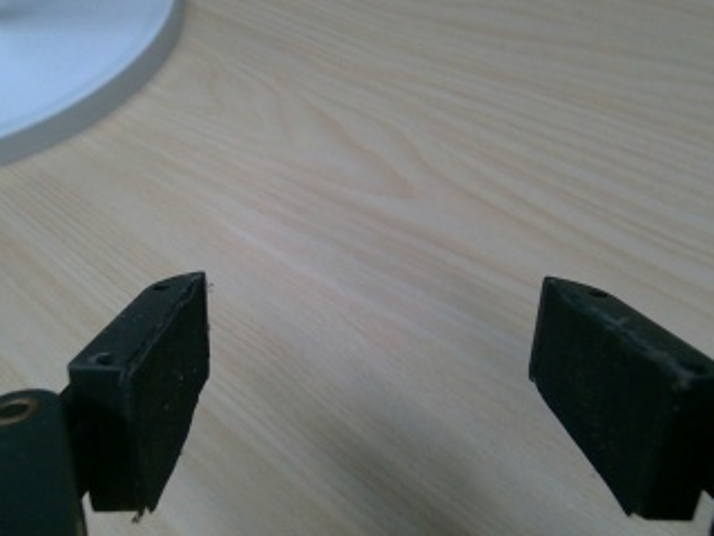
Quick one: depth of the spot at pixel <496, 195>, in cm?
Around 18.3 cm.
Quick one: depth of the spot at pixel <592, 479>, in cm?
Around 13.0 cm.
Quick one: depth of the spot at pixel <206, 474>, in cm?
Around 13.0 cm.
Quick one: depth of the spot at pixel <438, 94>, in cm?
Around 21.5 cm.
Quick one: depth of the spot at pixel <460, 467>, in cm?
Around 13.1 cm.
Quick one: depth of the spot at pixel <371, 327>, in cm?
Around 15.4 cm.
